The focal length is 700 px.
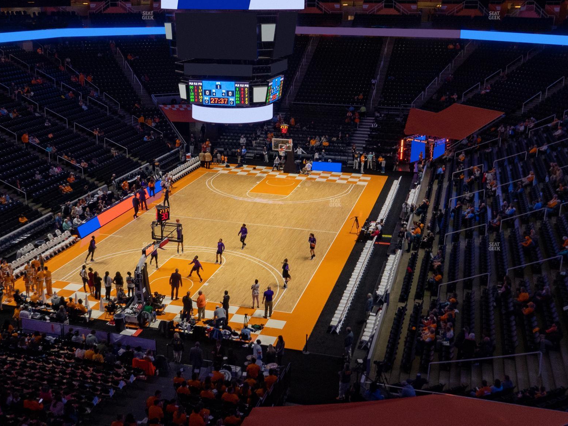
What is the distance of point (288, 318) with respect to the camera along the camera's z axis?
22.3 meters

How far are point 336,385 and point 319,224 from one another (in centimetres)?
1383

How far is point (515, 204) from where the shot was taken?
27178mm

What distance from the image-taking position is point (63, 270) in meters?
26.1

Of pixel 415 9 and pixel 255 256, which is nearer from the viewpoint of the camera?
pixel 255 256

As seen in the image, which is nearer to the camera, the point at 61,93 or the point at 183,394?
the point at 183,394

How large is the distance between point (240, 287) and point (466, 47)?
102 ft

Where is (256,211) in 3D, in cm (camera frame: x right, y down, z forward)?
(-134, -6, 3349)

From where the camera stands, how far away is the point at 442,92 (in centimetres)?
4523

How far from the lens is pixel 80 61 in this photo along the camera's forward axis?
4700cm

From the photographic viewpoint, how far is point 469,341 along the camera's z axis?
1763 cm

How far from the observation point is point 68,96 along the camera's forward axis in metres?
41.9

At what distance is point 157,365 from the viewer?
18206 millimetres

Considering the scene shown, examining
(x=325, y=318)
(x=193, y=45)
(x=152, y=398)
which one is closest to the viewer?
(x=152, y=398)

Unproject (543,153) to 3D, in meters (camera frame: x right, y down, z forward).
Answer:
(11.45, -2.64, 31.84)

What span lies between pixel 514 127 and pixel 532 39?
22.0ft

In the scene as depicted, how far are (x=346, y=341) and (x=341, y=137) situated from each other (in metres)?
25.9

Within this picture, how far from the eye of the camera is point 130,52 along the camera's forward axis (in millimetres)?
49798

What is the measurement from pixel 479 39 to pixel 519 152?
1336 cm

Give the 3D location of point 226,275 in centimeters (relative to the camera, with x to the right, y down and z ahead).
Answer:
(-210, 229, 2563)

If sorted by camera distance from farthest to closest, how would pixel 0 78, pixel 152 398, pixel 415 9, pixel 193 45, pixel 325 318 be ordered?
pixel 415 9 → pixel 0 78 → pixel 193 45 → pixel 325 318 → pixel 152 398

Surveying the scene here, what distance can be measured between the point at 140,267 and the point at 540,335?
38.4 feet

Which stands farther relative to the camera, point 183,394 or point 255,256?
point 255,256
